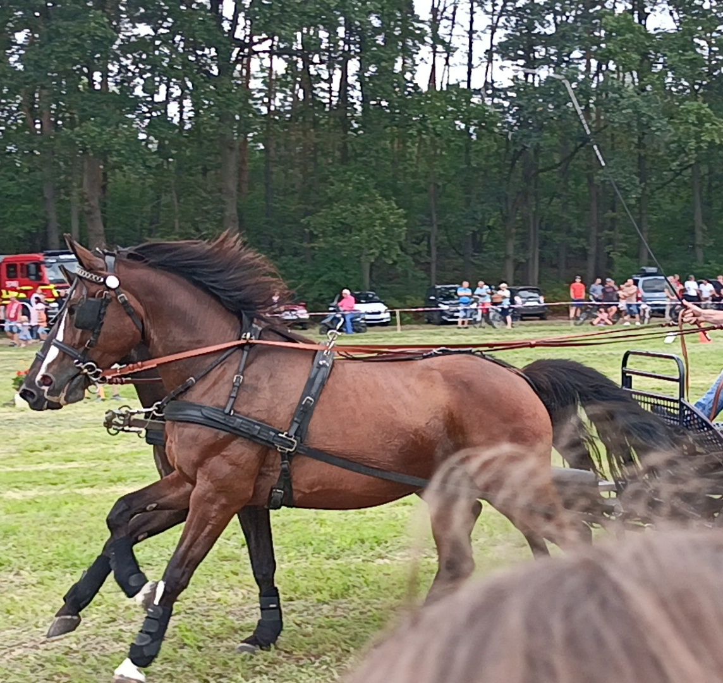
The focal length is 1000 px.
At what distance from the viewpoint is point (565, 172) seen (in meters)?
42.3

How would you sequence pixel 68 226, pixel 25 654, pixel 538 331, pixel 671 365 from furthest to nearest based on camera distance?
pixel 68 226 → pixel 538 331 → pixel 671 365 → pixel 25 654

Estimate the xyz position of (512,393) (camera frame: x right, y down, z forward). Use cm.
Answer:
(71, 24, 469)

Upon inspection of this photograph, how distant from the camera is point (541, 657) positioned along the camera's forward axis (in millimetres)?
602

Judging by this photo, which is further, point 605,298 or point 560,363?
point 605,298

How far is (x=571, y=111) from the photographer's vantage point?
36.1 metres

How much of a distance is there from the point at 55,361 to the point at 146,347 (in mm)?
428

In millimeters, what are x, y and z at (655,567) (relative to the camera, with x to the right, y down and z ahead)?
(197, 151, 668)

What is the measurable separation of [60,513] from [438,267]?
35269 mm

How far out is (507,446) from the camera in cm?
147

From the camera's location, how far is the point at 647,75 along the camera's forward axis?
37.7 m

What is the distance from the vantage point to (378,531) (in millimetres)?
6469

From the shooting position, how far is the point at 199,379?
4.54 metres

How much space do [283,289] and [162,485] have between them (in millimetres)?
1123

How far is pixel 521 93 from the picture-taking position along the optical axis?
38.2 m

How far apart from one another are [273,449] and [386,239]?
31.4 m

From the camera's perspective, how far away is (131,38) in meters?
32.8

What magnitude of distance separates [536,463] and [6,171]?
33.9 meters

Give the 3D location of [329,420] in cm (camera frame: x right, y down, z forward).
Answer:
(-14, 36, 447)

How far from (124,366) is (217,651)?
141cm

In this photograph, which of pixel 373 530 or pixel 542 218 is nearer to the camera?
pixel 373 530

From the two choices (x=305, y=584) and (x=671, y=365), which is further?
(x=671, y=365)

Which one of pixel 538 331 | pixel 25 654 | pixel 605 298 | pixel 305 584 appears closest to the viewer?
pixel 25 654
